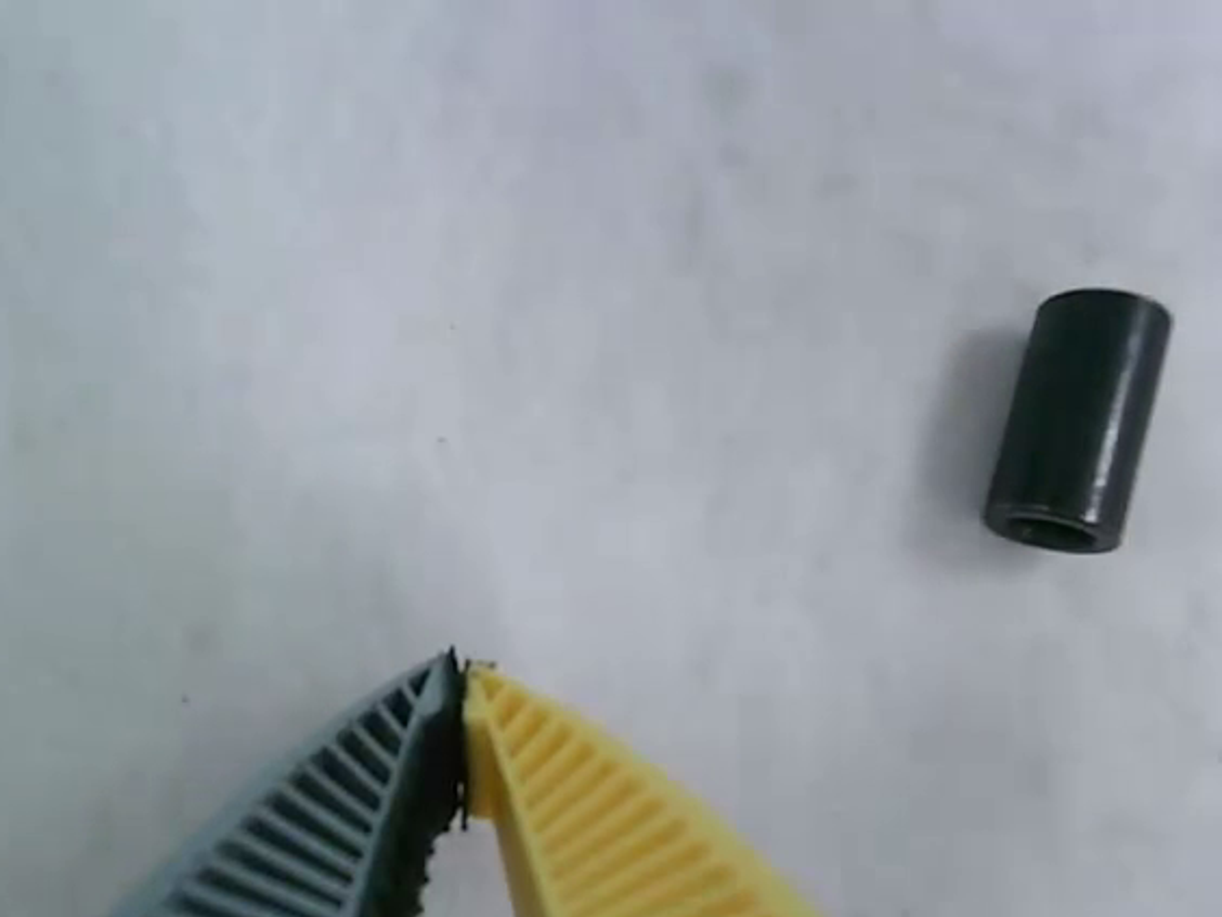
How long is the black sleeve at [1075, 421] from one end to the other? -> about 3.8 cm
